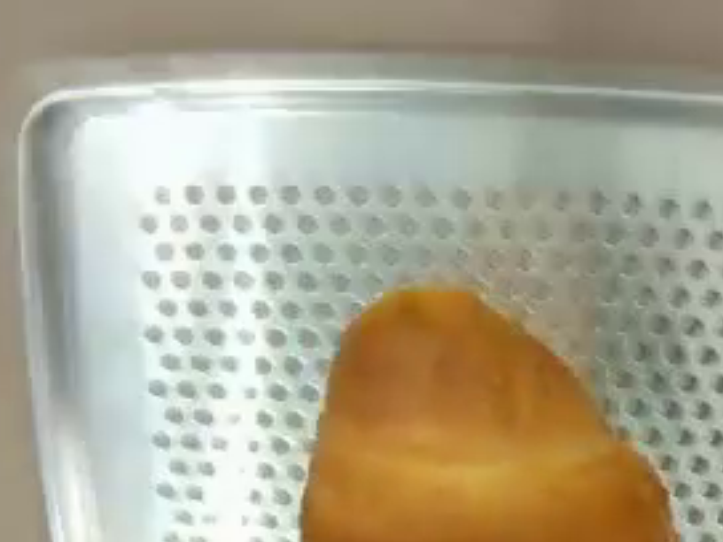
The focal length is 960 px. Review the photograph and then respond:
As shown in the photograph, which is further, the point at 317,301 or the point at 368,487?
the point at 317,301

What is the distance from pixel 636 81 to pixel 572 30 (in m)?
0.019

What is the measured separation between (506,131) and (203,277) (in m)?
0.081

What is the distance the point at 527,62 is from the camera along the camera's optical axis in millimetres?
216

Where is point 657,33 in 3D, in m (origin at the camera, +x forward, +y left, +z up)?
(0.210, -0.066, 0.056)

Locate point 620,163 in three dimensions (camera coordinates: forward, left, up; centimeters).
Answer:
(21.4, -5.8, 2.5)

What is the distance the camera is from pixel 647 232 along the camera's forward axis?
0.220 meters

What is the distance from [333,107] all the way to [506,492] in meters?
0.140

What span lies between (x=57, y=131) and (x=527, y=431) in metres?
0.171

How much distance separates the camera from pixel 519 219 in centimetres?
22.2

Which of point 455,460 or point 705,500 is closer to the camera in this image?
point 455,460

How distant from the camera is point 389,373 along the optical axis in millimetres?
107

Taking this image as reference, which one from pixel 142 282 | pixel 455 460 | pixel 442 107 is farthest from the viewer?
pixel 142 282

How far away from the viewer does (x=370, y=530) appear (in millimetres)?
103

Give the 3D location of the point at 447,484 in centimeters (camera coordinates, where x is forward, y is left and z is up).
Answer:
(10.1, -0.9, -2.3)

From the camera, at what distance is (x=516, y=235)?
222 mm

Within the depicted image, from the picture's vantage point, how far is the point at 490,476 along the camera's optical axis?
10.0cm

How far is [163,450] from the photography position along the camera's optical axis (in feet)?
0.815

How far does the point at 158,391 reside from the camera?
246 millimetres

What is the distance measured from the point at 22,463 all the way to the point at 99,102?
0.103m

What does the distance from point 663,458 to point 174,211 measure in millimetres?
136

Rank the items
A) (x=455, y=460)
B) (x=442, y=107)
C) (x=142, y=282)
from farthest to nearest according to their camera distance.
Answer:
(x=142, y=282)
(x=442, y=107)
(x=455, y=460)
